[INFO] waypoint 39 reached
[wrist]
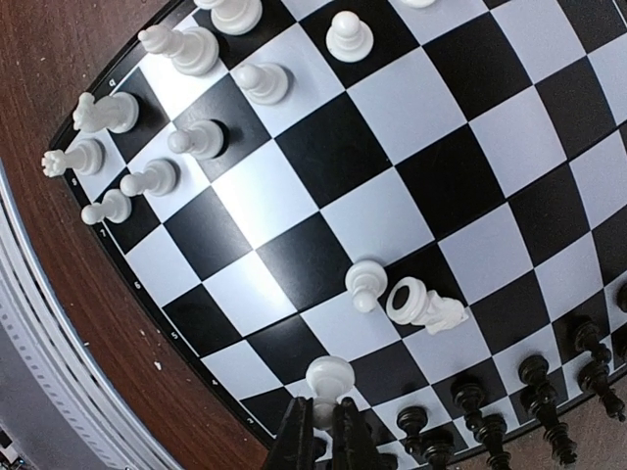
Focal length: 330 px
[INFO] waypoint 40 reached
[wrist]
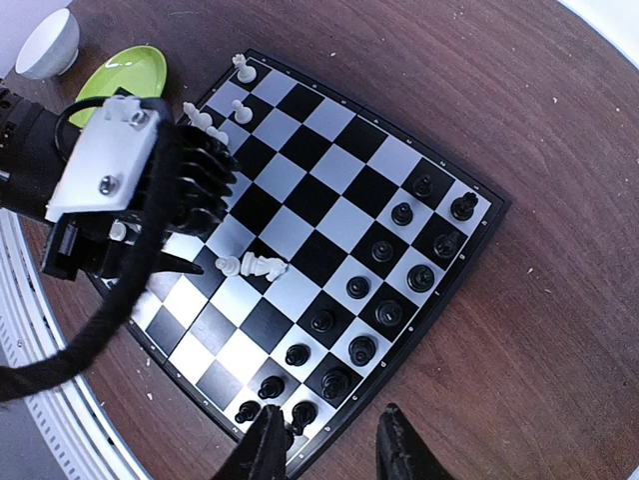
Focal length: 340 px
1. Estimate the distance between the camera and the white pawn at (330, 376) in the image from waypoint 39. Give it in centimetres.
9.7
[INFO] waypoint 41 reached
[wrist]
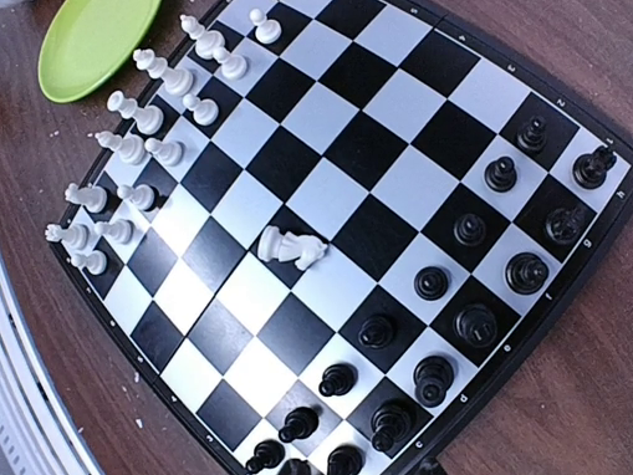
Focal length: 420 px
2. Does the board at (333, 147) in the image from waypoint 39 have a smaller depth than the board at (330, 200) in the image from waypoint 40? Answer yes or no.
yes
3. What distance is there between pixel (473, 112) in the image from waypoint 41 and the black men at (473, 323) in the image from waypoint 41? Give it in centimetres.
10.4
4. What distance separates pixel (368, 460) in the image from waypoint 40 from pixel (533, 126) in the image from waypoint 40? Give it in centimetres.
32.0
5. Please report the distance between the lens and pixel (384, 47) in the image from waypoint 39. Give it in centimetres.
10.2
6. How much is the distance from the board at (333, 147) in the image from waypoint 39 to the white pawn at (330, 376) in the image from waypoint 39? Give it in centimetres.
7.7
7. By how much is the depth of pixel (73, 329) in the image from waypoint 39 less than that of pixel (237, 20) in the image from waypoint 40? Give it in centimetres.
13.8
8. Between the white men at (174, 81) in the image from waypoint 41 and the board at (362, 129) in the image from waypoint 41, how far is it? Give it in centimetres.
12.3
